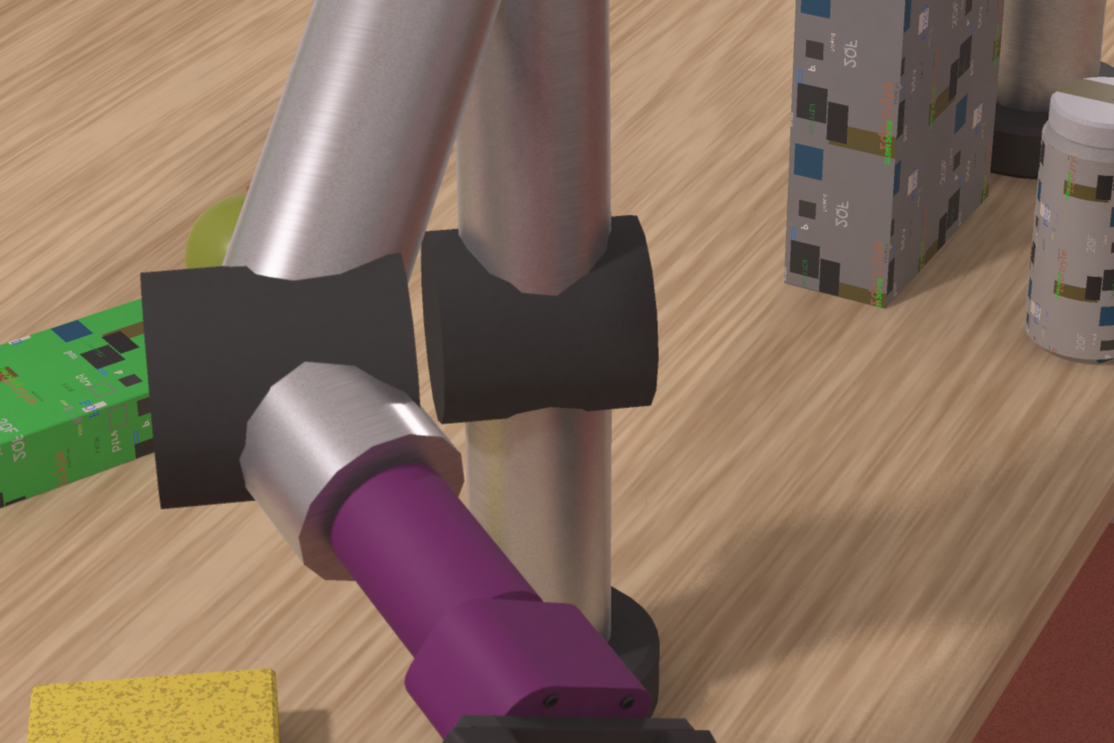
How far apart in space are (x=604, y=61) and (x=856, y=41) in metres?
0.43

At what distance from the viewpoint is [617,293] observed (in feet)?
3.61

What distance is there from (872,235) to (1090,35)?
0.799 feet

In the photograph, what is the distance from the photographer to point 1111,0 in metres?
1.92

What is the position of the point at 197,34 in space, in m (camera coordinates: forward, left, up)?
(1.876, 0.247, 0.232)

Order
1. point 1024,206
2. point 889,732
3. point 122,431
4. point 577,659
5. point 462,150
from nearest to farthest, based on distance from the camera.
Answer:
1. point 577,659
2. point 462,150
3. point 889,732
4. point 122,431
5. point 1024,206

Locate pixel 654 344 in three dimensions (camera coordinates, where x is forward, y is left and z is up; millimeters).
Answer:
(1106, -39, 11)

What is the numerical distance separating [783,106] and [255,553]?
0.59 m

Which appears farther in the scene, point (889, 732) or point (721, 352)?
point (721, 352)

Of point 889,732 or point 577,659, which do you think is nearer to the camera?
point 577,659

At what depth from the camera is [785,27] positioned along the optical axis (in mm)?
1880

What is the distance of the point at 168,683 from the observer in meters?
1.19

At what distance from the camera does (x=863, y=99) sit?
4.872 ft

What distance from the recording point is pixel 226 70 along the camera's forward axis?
1.82m

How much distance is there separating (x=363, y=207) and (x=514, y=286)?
0.19 m

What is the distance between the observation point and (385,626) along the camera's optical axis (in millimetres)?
1285

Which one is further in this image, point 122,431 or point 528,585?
point 122,431

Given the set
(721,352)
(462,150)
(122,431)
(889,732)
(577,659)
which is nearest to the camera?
(577,659)

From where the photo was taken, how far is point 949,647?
4.160 feet

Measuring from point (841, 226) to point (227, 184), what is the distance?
0.39 meters

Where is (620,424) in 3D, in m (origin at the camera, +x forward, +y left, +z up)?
(1.438, -0.033, -0.028)

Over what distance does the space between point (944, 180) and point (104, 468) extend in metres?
0.51

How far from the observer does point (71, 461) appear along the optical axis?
4.550 feet
